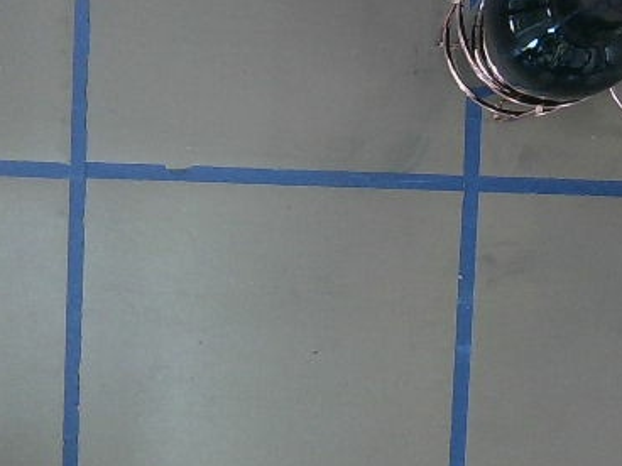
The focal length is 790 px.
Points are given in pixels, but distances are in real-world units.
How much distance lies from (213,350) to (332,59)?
0.640 feet

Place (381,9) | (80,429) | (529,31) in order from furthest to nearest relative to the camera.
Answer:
(80,429) → (381,9) → (529,31)

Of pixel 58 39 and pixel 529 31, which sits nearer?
pixel 529 31

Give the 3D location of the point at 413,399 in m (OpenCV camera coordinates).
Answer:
(0.064, 0.104, 0.492)

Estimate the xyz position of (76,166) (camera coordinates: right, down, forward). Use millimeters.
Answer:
(-144, -42, 497)

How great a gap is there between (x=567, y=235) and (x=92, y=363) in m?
0.307

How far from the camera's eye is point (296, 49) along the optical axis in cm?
48.2

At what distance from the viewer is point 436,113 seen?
47.9 centimetres

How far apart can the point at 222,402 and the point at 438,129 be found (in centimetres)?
21.8

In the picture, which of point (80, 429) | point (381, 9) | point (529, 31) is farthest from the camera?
point (80, 429)

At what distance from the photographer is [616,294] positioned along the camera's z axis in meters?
0.478

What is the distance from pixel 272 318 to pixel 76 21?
0.720ft

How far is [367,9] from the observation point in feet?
1.566

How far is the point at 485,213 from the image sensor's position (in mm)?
481

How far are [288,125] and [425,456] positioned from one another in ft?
0.736

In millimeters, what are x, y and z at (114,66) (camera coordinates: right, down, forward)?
(-121, -103, 491)

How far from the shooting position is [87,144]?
1.627 feet

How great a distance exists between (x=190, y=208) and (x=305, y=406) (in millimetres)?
143

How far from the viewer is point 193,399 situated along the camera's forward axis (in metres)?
0.502

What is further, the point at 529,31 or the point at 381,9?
the point at 381,9

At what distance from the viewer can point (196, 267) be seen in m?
0.496

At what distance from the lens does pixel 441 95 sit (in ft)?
1.568
